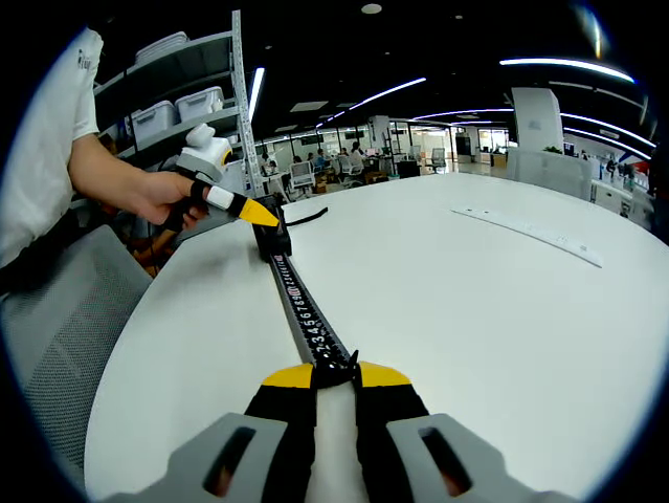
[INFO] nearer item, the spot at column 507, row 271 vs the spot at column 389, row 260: The spot at column 507, row 271.
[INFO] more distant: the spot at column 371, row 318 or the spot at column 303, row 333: The spot at column 371, row 318.
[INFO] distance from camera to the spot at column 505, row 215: 319 millimetres.
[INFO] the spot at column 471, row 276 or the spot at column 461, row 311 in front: The spot at column 461, row 311.
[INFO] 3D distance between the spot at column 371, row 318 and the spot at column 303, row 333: 56 millimetres.
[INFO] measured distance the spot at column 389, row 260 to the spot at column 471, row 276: 93 millimetres.
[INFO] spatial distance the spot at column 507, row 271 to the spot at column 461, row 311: 88 millimetres.
